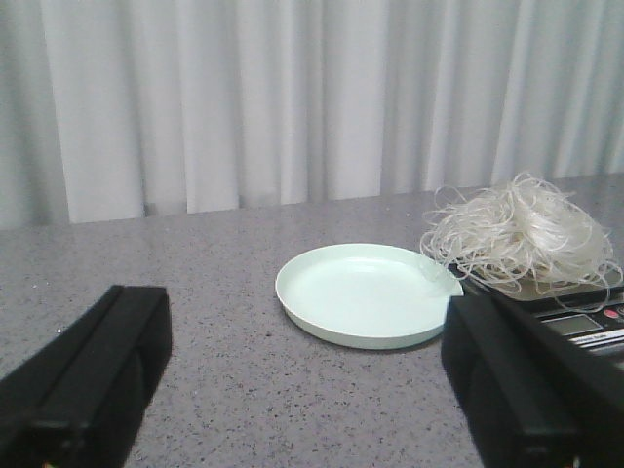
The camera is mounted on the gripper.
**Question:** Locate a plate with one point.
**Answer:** (366,292)

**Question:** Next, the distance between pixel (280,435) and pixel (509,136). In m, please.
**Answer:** 0.695 metres

